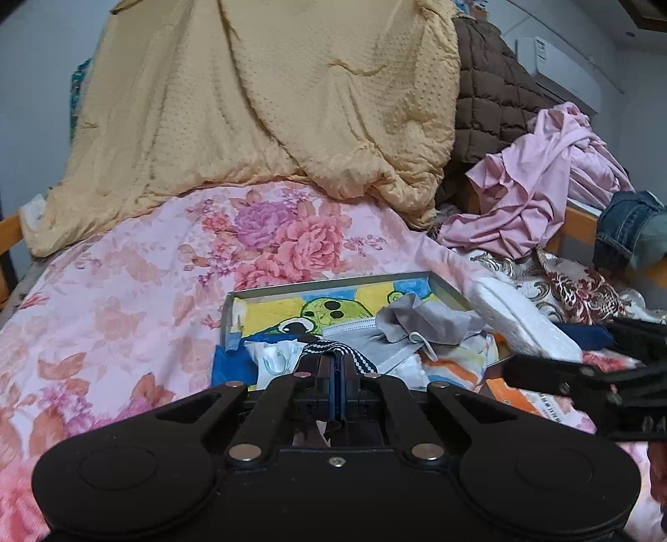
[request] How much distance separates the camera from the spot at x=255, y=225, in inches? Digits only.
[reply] 23.7
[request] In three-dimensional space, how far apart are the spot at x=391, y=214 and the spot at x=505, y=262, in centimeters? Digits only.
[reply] 27.8
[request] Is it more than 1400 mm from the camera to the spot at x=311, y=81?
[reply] nope
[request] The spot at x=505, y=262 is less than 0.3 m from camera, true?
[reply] nope
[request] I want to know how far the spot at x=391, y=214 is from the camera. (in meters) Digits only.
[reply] 0.689
